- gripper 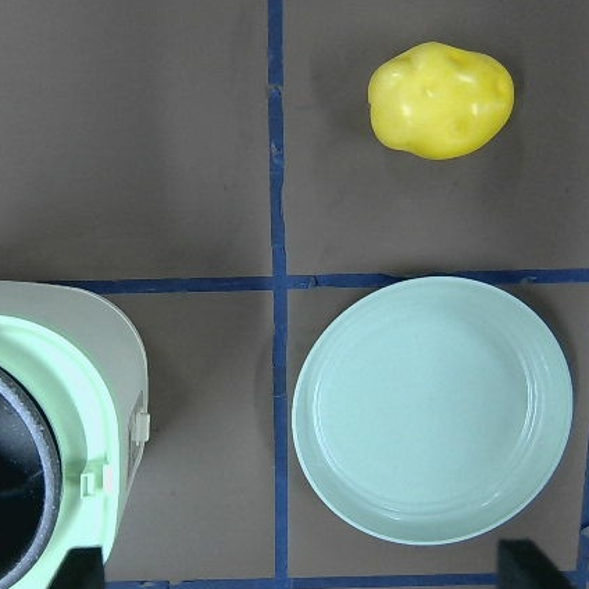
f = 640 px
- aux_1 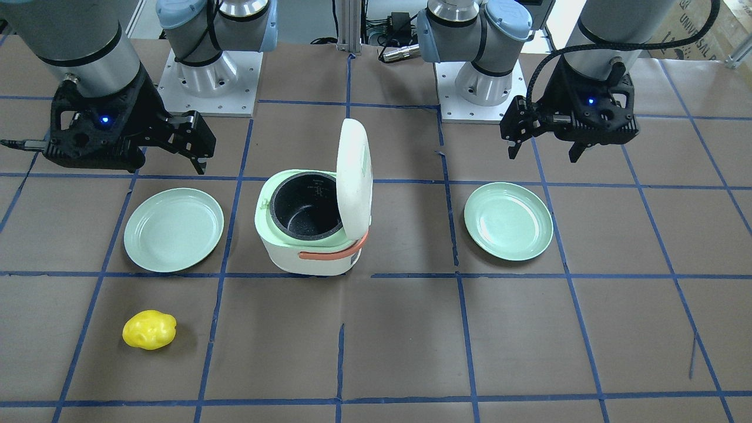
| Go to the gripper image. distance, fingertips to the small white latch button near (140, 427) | 245 millimeters. |
